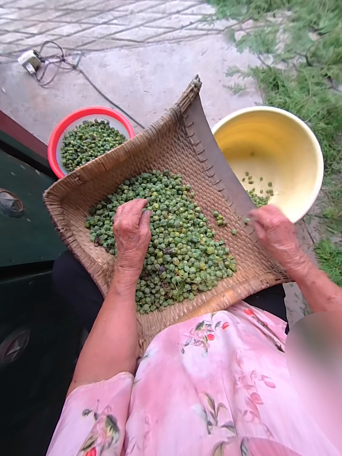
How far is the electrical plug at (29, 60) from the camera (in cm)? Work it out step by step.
Endpoints: (23, 53), (39, 68)
True span ≈ 11.2 cm
Span in the image = sqrt((39 - 23)^2 + (68 - 53)^2) = 22 px
Focal length ≈ 160 px
Depth = focal length * true span / span in the image = 160 * 11.2 / 22 = 81.5 cm
